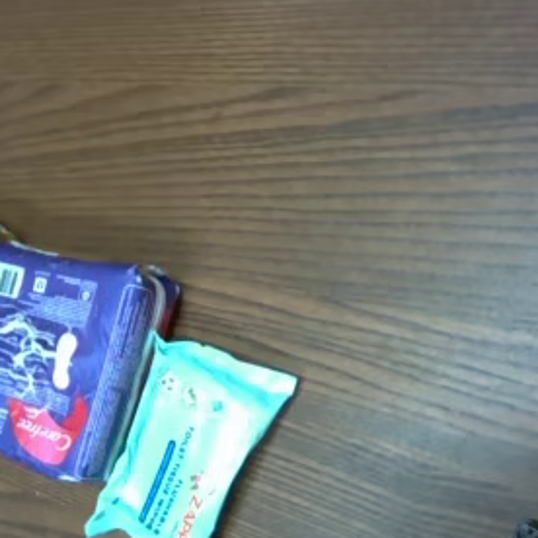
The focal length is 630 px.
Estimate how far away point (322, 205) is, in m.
0.355
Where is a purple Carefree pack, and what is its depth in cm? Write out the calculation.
Position in the image: (65, 314)
Edges: (17, 458), (83, 260)
Apparent size = sqrt((83 - 17)^2 + (458 - 260)^2) = 209 px
True size: about 11.9 cm
Depth = focal length * true size / apparent size = 630 * 11.9 / 209 = 35.9 cm
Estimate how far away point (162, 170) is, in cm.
40.8
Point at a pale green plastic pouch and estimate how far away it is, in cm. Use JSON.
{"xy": [215, 396], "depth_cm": 34.2}
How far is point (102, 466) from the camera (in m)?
0.347
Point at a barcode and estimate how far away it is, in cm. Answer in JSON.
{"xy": [2, 275], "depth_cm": 38.2}
